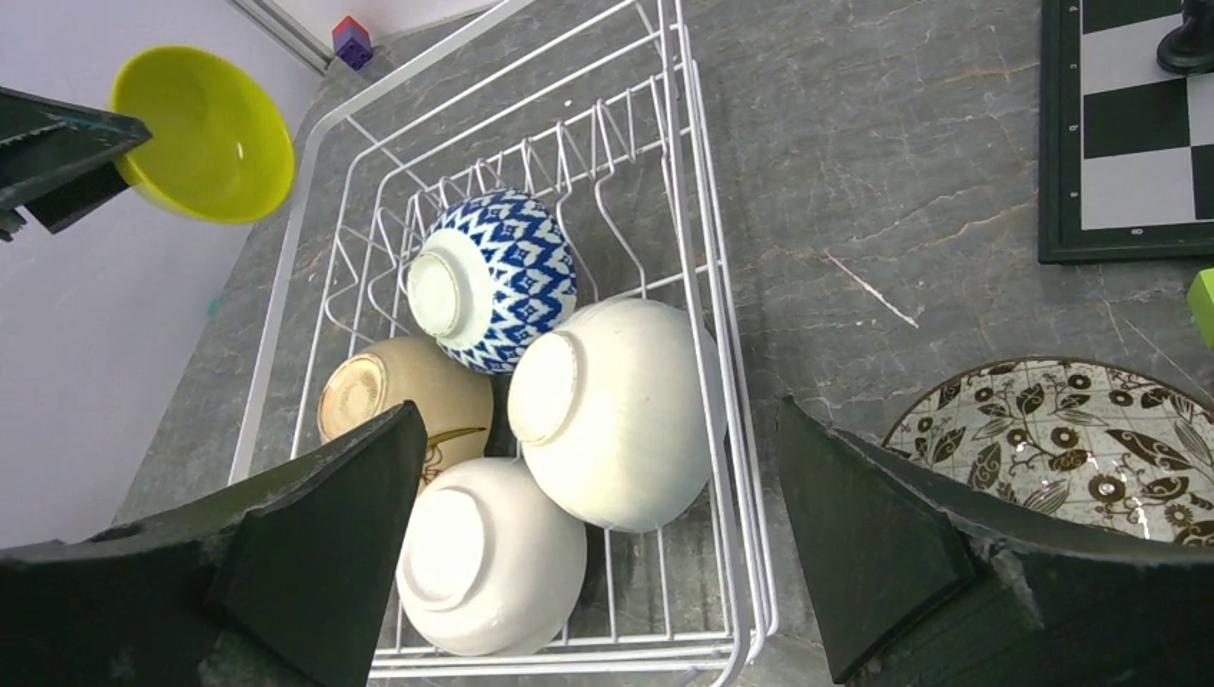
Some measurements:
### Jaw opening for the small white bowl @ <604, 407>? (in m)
0.087 m

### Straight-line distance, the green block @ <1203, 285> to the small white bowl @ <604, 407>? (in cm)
23.6 cm

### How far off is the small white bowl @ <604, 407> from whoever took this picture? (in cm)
26.5 cm

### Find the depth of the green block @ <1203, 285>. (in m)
0.235 m

